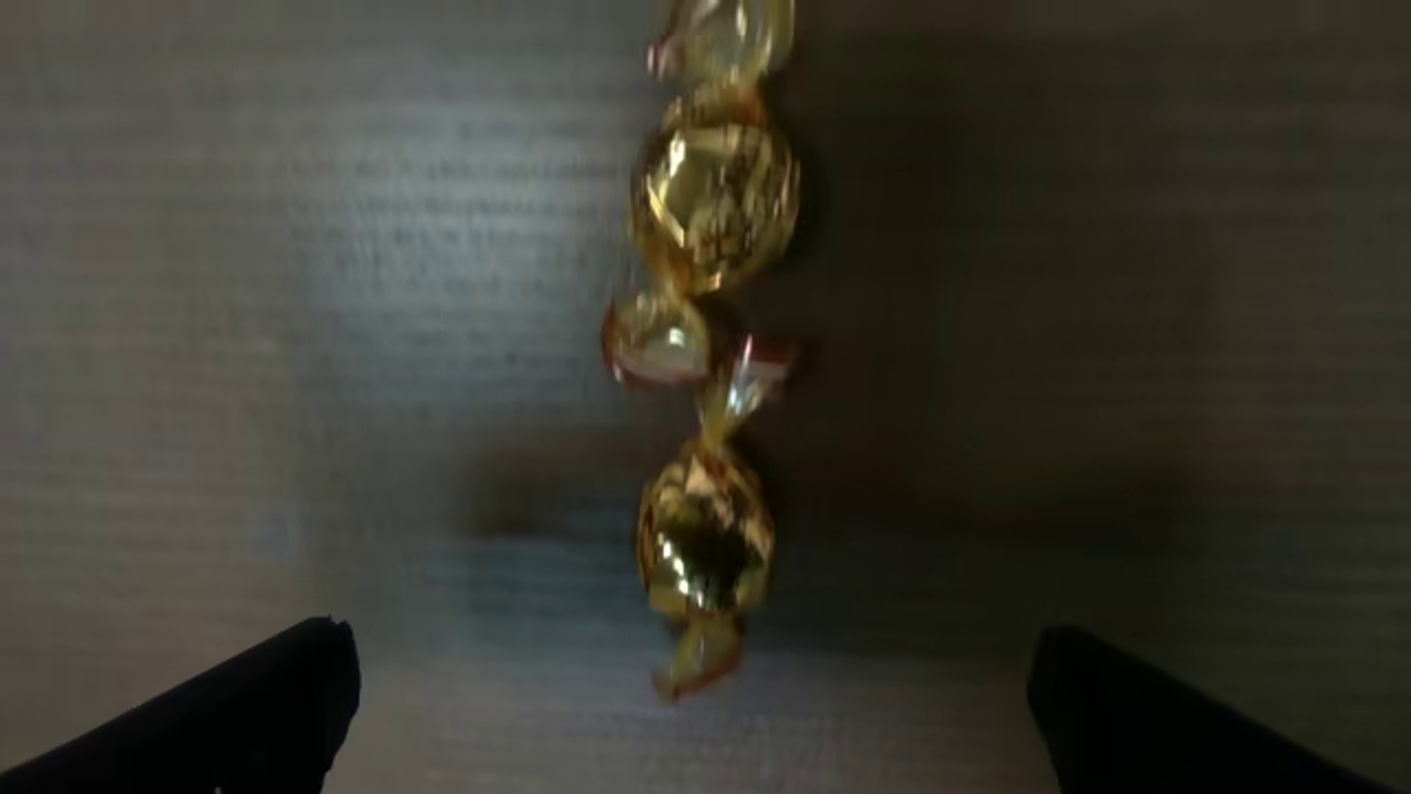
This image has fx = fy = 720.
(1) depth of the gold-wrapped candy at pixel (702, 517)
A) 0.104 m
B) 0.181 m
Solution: A) 0.104 m
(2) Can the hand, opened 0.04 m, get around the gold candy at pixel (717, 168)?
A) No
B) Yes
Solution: B) Yes
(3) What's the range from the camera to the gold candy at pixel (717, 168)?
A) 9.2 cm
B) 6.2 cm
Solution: A) 9.2 cm
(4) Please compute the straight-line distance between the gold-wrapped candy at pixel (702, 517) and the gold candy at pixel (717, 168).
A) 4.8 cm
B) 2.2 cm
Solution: A) 4.8 cm
